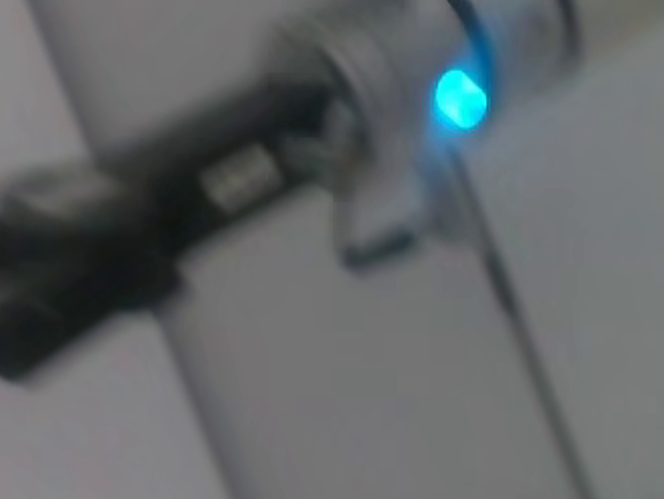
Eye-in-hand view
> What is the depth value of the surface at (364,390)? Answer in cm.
89.3 cm or so.
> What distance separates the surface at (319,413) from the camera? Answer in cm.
The surface at (319,413) sits about 90.7 cm away.
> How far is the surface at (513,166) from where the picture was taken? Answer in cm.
About 83.4 cm.
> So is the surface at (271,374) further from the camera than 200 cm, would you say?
no
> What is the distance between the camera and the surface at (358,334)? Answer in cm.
It's about 88.8 cm away.
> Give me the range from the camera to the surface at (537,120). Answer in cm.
Maybe 82.5 cm.
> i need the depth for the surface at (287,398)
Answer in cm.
About 91.4 cm.
